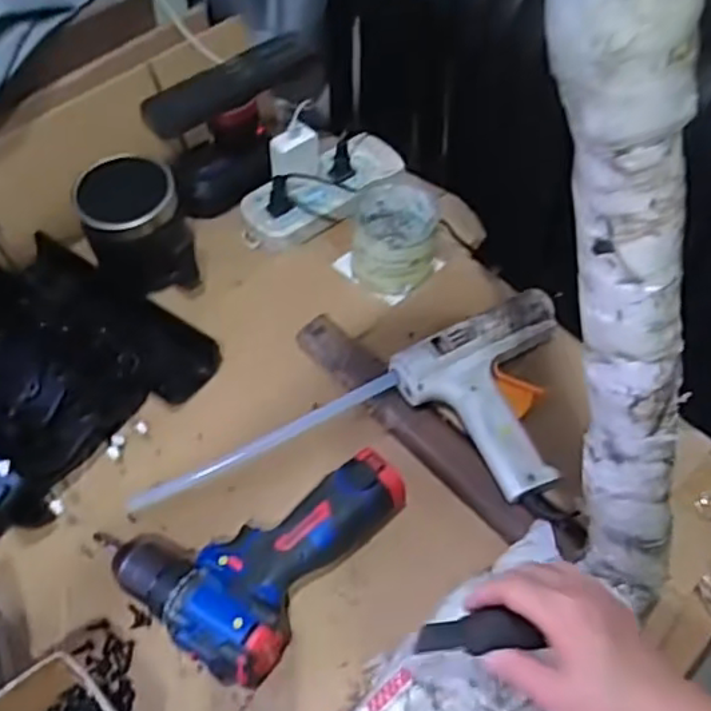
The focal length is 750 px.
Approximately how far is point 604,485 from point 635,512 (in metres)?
0.03

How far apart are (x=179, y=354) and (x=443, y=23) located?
56.5cm

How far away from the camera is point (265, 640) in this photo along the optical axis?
52.5cm

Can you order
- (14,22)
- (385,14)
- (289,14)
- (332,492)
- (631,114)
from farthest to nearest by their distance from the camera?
(385,14) > (289,14) > (14,22) > (332,492) > (631,114)

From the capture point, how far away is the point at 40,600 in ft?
1.94

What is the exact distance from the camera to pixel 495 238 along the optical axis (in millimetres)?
1053

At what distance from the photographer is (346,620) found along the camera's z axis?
58.9cm

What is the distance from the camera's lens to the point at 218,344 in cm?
72.6

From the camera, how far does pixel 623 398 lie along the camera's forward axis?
443 mm

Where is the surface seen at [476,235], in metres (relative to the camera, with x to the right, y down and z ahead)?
(0.139, -0.137, 0.868)

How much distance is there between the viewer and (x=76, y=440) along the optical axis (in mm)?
623

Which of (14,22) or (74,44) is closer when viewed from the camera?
(14,22)

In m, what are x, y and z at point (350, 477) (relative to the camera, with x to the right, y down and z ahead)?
(-0.004, 0.097, 0.599)

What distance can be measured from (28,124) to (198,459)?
0.39 meters

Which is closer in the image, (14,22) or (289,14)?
(14,22)

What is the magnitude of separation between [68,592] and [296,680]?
7.66 inches

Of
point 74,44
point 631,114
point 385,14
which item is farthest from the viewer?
point 385,14

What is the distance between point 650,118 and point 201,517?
1.517ft

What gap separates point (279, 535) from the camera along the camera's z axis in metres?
0.59

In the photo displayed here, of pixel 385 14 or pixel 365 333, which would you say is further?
pixel 385 14

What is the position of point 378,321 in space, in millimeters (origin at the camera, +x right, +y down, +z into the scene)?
(23, -34, 745)

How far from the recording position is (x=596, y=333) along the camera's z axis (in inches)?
16.80

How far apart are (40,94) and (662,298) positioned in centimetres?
64.2
